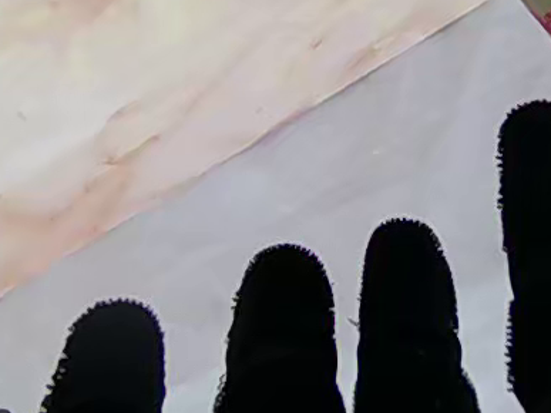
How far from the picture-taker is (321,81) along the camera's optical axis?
465 millimetres

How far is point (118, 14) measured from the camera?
0.900 ft

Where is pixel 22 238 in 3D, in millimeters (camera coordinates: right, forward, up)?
(-119, 399, -14)

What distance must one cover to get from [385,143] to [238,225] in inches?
4.31

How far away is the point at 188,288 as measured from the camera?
18.59 inches

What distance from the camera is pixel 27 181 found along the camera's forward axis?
0.348 meters

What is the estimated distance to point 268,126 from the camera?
475 millimetres

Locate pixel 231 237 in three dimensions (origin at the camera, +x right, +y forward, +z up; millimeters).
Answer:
(-24, 486, -17)

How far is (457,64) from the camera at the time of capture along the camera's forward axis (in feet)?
1.741

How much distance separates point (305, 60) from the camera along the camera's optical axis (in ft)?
1.378

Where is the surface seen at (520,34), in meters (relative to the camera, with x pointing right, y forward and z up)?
(0.179, 0.541, 0.125)

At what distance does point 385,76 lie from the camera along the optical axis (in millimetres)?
521

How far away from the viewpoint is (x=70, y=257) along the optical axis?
46.4 centimetres
